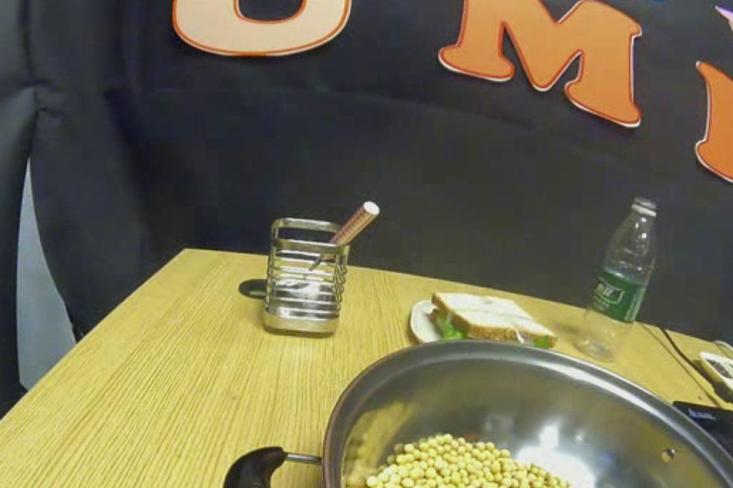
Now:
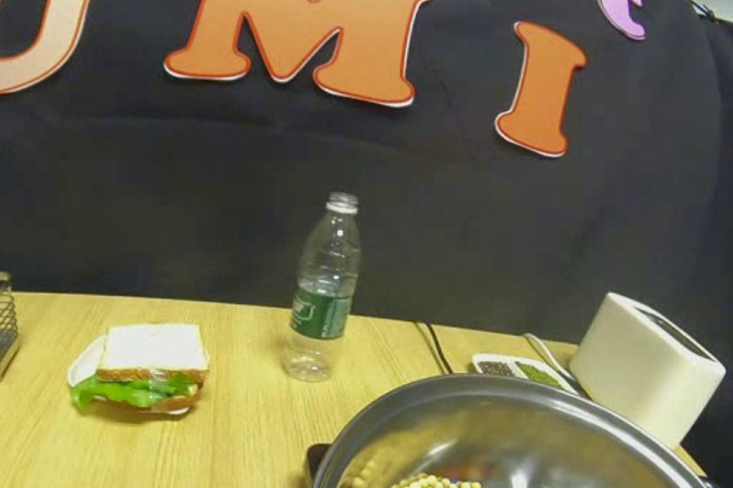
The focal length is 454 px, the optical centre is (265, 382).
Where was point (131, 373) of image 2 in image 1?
[500, 333]
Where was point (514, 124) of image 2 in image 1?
[708, 152]
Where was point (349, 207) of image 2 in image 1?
[650, 210]
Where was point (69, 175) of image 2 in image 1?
[335, 145]
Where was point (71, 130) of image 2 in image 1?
[340, 101]
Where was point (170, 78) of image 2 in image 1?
[443, 70]
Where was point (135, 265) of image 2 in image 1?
[394, 243]
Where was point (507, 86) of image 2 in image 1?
[699, 117]
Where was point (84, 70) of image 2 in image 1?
[353, 44]
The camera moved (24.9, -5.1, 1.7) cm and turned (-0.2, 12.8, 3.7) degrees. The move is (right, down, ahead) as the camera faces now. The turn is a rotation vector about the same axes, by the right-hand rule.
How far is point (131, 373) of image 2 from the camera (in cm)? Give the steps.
In image 1: (500, 333)
Lens distortion: too large to triangulate
Estimated depth ≈ 40.6 cm
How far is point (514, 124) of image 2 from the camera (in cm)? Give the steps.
In image 1: (708, 152)
Lens distortion: too large to triangulate
Estimated depth ≈ 52.1 cm
